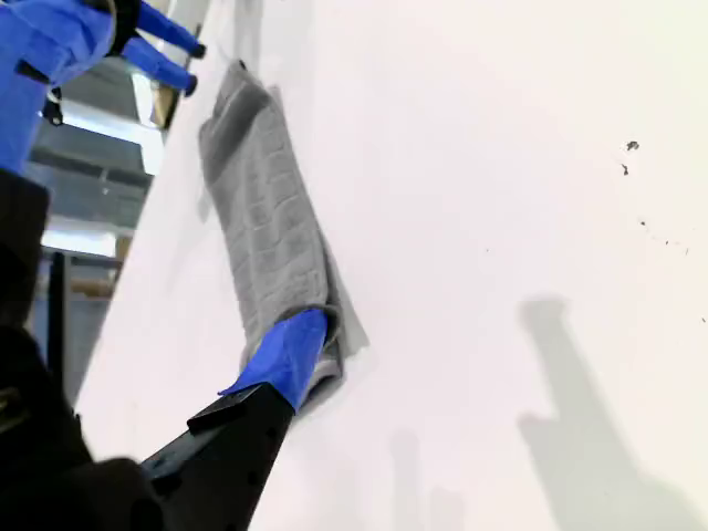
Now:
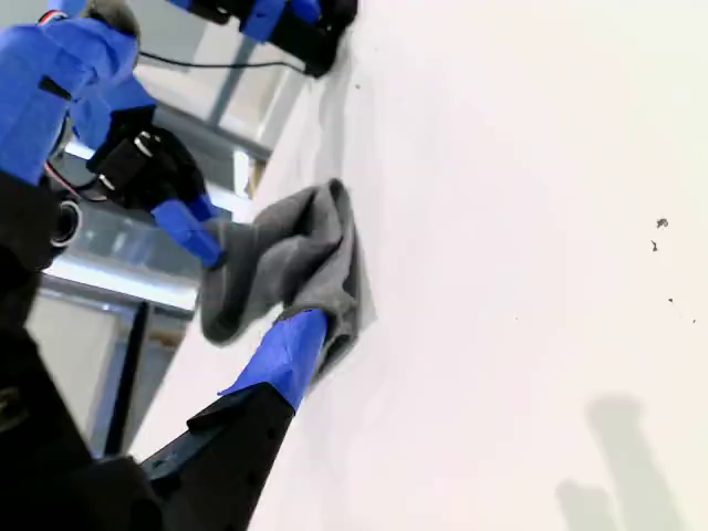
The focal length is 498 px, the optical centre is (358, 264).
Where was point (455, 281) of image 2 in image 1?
[422, 217]
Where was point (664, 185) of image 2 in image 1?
[634, 106]
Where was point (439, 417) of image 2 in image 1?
[417, 352]
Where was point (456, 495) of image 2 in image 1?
[439, 423]
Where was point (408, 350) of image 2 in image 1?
[379, 289]
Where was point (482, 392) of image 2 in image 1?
[459, 325]
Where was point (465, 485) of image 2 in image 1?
[447, 413]
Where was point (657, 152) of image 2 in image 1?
[626, 71]
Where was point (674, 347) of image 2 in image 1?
[648, 269]
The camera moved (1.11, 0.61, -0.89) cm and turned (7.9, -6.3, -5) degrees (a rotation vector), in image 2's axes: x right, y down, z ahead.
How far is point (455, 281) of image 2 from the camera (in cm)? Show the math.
Same point in image 1: (422, 217)
Lens distortion: small
Corrected for the turn = (422, 217) rotated by (-7.9, 6.3, 5) degrees = (479, 294)
Disparity in x = 479 - 455 = 24 px
Pixels from centre = 479 - 358 = 121 px
Depth = (focal length · move right - pixels from centre · move ahead) / disparity = (498 · 1.11 - 121 · (-0.89)) / 24 = (552.78 - (-107.69)) / 24 = 660.47 / 24 = 27.5 cm
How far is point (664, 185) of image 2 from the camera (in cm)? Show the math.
Same point in image 1: (634, 106)
Lens distortion: small
Corrected for the turn = (634, 106) rotated by (-7.9, 6.3, 5) degrees = (711, 198)
Disparity in x = 711 - 664 = 47 px
Pixels from centre = 711 - 358 = 353 px
Depth = (focal length · move right - pixels from centre · move ahead) / disparity = (498 · 1.11 - 353 · (-0.89)) / 47 = (552.78 - (-314.17)) / 47 = 866.95 / 47 = 18.4 cm
